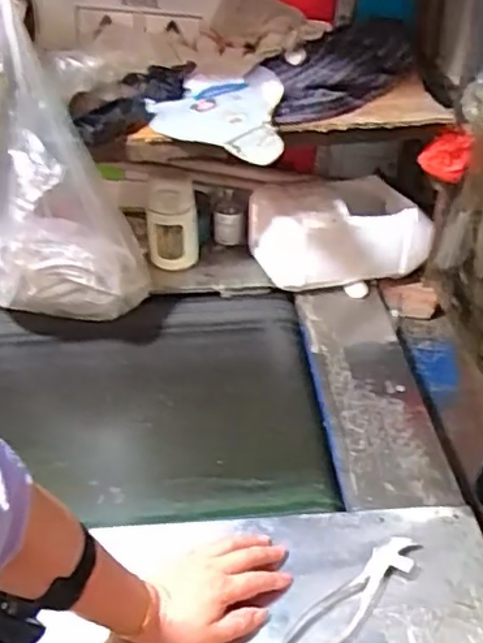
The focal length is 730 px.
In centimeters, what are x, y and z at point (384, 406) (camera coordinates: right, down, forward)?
(18.7, 11.1, 93.7)

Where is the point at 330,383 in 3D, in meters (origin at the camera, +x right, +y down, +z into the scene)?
(0.119, 0.083, 0.973)

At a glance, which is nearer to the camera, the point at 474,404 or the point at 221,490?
the point at 221,490

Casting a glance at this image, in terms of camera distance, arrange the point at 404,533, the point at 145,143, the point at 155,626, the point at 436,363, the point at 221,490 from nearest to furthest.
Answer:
the point at 155,626, the point at 404,533, the point at 221,490, the point at 145,143, the point at 436,363

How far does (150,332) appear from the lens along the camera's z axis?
1.107 metres

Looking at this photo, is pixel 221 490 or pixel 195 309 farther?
pixel 195 309

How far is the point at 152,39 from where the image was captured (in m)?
1.131

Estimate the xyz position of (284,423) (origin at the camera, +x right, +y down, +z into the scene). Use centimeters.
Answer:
(5.5, 13.1, 92.7)

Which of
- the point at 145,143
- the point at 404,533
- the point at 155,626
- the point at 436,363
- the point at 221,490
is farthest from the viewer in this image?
the point at 436,363

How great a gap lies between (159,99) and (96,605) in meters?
0.691

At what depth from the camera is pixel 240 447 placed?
2.919 ft

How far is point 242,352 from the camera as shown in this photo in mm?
1055

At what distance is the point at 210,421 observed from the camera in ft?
3.030

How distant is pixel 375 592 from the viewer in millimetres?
699

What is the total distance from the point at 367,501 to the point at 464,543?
0.111 m

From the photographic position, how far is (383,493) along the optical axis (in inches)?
31.54

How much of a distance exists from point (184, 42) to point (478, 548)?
0.827 m

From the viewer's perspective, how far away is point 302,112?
0.966m

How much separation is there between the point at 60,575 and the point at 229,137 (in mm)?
580

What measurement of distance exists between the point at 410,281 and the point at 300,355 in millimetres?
245

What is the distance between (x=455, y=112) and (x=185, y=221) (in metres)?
0.434

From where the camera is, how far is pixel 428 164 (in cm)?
100.7

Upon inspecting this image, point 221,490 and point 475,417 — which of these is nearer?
point 221,490
